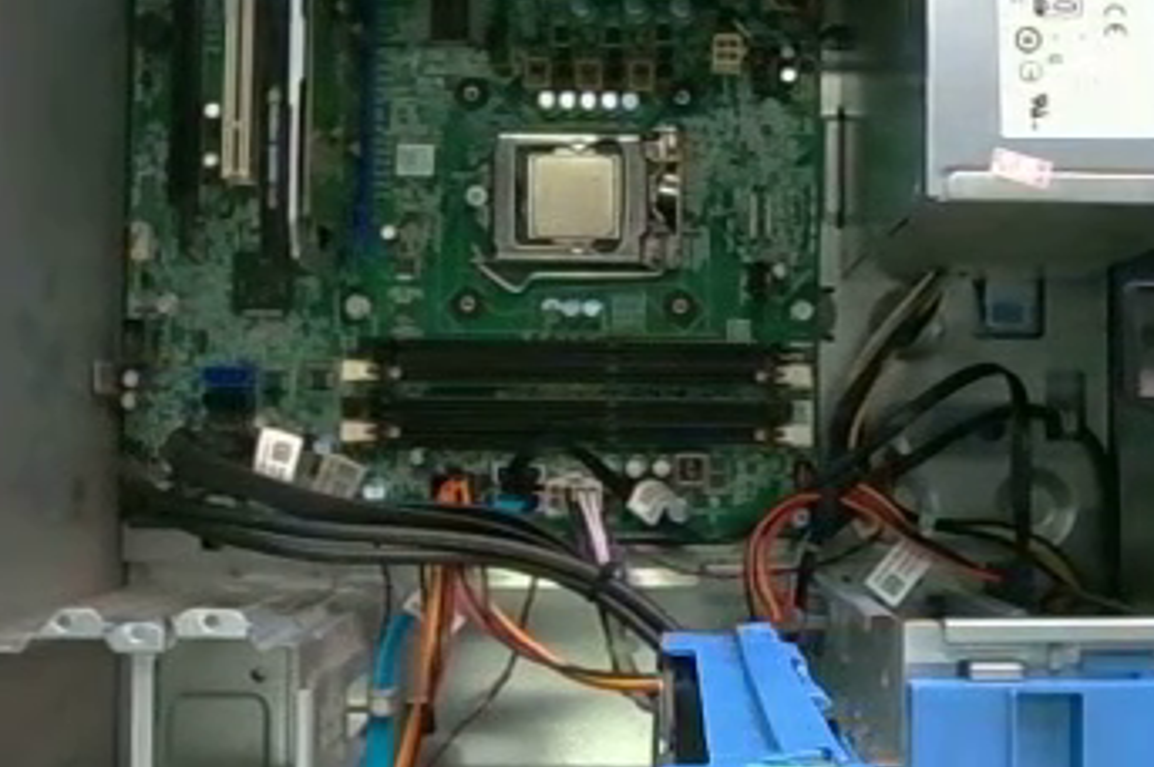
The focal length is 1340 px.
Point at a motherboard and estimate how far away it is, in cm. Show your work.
Pixel: (476, 146)
Opposite edges: (133, 159), (823, 217)
Apparent size = √((823 - 133)² + (217 - 159)²) = 692 px
Actual size ≈ 24.3 cm
Depth = focal length × actual size / apparent size = 1340 × 24.3 / 692 = 47.1 cm
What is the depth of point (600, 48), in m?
0.471
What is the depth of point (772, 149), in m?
0.473
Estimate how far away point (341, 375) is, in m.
0.455
